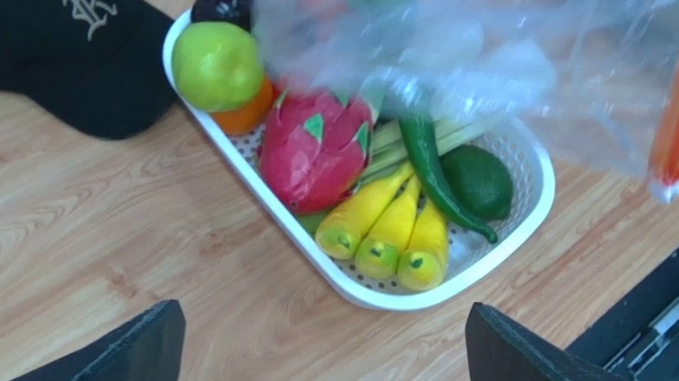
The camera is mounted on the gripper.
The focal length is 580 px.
the green fruit at 476,172 maximum length: 7.9 centimetres
object width the green fruit at 476,172: 5.3 centimetres
which nearer the green fruit at 476,172 vs the dragon fruit at 317,125: the dragon fruit
the green fruit at 476,172 / the dragon fruit at 317,125 distance: 16.4 centimetres
